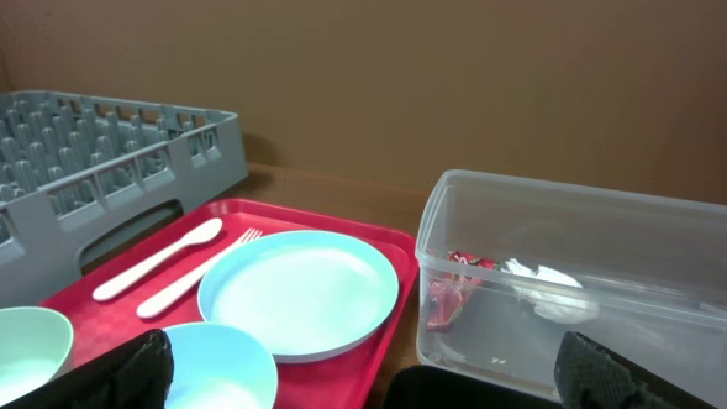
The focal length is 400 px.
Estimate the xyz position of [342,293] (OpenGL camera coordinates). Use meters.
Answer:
(-0.020, -0.086, -0.390)

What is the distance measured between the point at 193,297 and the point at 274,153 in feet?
1.194

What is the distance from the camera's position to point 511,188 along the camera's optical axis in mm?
402

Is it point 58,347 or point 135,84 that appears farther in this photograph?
point 135,84

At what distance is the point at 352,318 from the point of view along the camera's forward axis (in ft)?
1.182

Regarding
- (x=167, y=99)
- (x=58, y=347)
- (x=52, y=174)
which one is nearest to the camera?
(x=58, y=347)

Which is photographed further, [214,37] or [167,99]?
[167,99]

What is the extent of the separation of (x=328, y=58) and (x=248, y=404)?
1.584ft

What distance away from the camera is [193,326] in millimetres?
282

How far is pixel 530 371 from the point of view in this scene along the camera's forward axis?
0.945 ft

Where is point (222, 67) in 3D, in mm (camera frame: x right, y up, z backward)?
(-234, 228, -662)

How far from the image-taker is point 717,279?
381 millimetres

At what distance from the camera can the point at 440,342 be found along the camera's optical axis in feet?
1.060

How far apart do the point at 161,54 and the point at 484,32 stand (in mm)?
539

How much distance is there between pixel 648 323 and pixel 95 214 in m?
0.488

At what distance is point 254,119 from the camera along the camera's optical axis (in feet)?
2.238

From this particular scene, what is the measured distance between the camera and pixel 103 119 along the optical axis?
0.710 m

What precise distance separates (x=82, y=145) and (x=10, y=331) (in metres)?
0.399

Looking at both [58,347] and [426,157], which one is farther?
[426,157]

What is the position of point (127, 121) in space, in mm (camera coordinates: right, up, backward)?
(-416, 146, -701)

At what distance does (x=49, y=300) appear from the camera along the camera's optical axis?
0.355 metres

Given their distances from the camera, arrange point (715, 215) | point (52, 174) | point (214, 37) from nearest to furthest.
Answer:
1. point (715, 215)
2. point (52, 174)
3. point (214, 37)

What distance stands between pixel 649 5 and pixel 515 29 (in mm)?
145
